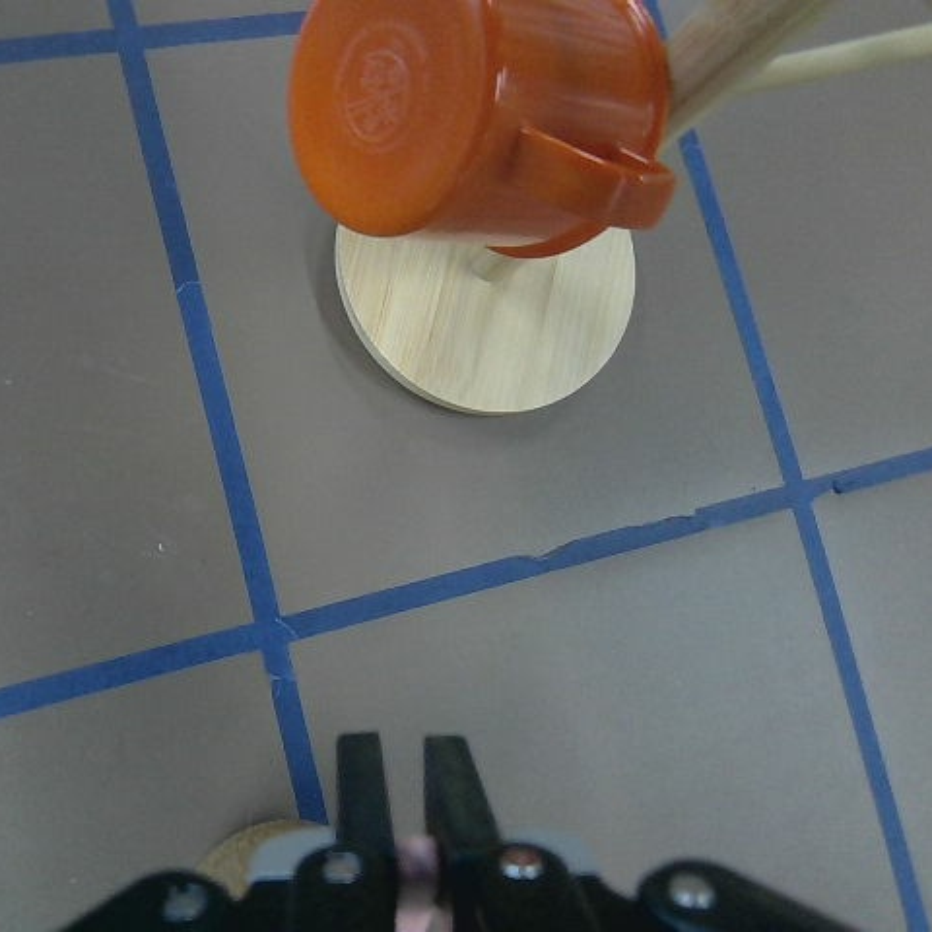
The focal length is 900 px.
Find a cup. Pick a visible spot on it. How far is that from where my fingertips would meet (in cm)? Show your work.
Where the fingertips would meet: at (404, 797), depth ≈ 16.0 cm
Cup: at (480, 121), depth ≈ 19.2 cm
Ahead = object depth − fingertip depth = 19.2 − 16.0 = 3.2 cm
Right of the fingertips ≈ 1.8 cm
Down from the fingertips ≈ -13.3 cm
Total distance = √(ahead² + right² + down²) = √(3.2² + 1.8² + (-13.3)²) = 13.8 cm
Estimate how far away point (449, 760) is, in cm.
14.7
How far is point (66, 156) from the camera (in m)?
0.342
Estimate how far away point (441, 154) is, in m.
0.199
